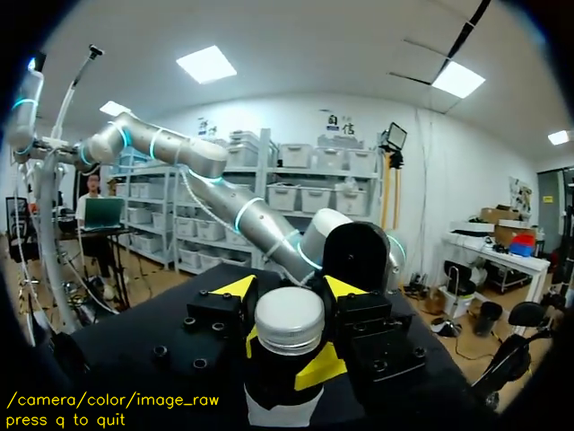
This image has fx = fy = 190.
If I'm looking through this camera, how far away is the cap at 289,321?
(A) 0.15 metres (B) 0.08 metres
B
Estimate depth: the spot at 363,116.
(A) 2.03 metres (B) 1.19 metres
A
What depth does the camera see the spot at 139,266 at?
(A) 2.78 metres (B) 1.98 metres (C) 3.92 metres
B
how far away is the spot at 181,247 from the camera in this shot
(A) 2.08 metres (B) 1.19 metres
A
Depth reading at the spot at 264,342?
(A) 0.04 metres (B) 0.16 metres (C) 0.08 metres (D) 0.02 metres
C
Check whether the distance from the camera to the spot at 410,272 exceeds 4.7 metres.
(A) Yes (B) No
B
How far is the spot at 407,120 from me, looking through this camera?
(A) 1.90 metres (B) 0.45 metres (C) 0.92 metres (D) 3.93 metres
A
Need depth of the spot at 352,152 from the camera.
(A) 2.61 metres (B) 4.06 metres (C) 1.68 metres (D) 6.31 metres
C
